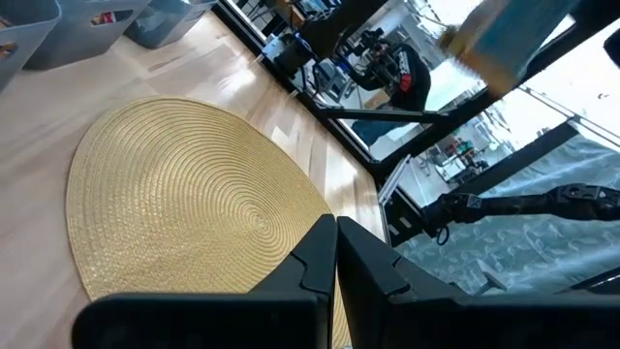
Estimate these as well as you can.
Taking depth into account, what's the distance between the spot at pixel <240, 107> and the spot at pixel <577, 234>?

~2.429m

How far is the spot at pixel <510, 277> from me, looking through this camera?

~2.087m

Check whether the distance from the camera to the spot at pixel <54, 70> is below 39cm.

yes

